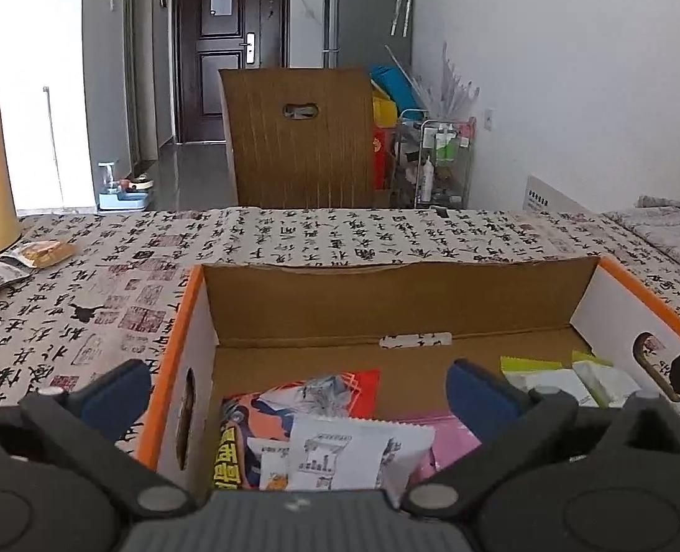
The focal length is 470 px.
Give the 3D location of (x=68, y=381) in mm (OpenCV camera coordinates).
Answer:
(-191, 78, 284)

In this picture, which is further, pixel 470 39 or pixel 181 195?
pixel 181 195

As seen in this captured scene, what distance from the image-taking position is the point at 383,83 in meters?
2.530

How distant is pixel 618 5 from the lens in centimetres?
92.1

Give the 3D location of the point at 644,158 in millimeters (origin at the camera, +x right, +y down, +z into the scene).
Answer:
(769, -278, 952)

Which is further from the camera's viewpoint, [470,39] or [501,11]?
[470,39]

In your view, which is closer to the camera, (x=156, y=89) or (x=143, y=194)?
(x=143, y=194)

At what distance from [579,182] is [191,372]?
1321 millimetres

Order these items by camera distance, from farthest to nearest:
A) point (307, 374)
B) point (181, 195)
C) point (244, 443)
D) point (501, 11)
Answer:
1. point (181, 195)
2. point (501, 11)
3. point (307, 374)
4. point (244, 443)

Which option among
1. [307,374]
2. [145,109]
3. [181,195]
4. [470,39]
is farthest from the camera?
[145,109]

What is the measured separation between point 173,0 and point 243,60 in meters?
0.965

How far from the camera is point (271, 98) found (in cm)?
104.8

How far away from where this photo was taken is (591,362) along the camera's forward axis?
0.947 feet

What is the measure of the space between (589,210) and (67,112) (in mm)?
2591

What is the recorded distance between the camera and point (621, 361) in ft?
1.017

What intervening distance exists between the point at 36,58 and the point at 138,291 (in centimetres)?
253.2

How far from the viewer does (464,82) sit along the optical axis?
2.028 m

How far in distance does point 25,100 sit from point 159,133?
1634 mm

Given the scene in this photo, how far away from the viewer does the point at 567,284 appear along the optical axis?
35.7cm

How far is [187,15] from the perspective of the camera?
387.5 cm

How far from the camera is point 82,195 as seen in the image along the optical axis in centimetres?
244.4

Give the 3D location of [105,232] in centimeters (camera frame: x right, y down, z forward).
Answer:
(-29.1, -5.2, 52.6)

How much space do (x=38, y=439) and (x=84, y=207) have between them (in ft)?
9.356
